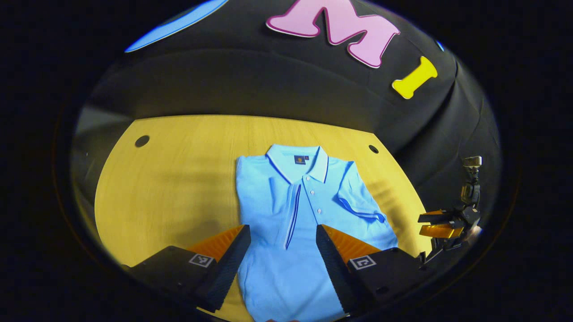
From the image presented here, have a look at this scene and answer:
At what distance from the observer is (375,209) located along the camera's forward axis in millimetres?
284

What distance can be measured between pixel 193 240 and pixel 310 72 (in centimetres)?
49.0

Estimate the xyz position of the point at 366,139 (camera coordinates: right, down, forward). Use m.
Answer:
(0.368, -0.128, 0.574)

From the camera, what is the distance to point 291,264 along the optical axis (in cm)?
18.4

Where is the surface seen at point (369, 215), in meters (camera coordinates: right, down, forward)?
(0.195, 0.136, 0.275)

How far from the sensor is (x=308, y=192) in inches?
11.76

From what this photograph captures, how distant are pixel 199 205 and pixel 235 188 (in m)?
0.083

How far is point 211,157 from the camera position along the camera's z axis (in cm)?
30.1

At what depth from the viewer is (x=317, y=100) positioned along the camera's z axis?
406mm

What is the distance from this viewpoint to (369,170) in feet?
1.396

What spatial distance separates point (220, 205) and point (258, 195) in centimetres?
7.5

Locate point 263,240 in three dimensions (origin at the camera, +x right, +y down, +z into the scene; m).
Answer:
(-0.037, 0.144, 0.204)

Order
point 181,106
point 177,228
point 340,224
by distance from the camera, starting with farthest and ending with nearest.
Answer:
point 181,106 > point 340,224 > point 177,228

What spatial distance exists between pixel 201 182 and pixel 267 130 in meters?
0.254

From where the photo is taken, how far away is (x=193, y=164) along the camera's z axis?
27.5cm

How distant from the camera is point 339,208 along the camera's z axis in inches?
11.40

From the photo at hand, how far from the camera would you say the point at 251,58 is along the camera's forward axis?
242mm

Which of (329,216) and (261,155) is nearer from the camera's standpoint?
(329,216)

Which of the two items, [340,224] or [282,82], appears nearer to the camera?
[340,224]

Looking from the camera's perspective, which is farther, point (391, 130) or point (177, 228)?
point (391, 130)

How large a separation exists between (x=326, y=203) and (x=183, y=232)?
0.959 ft

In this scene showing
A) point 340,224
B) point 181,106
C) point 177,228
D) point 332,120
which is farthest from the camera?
point 332,120

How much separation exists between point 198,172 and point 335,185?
0.316 metres
